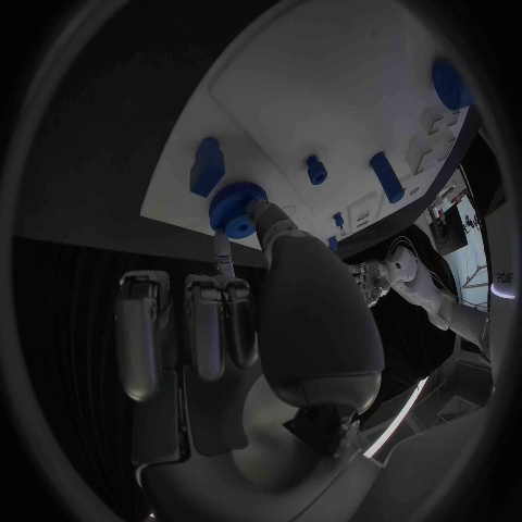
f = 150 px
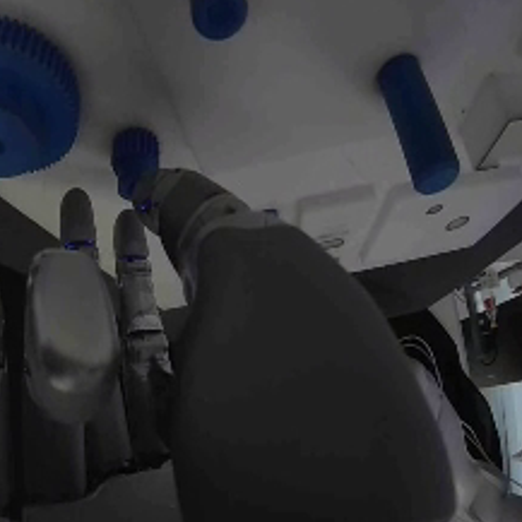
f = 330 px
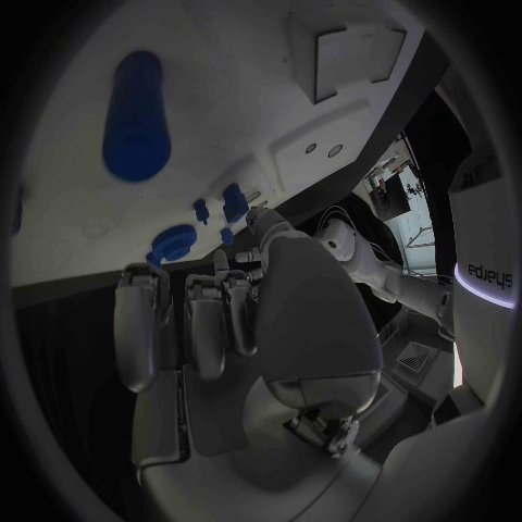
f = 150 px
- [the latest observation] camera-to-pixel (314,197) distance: 0.359 meters
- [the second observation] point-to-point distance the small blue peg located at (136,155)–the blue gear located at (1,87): 0.058 meters
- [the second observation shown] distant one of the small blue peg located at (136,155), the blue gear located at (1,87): the small blue peg
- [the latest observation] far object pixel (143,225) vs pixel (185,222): pixel (185,222)
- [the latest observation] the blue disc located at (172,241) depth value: 0.161 meters
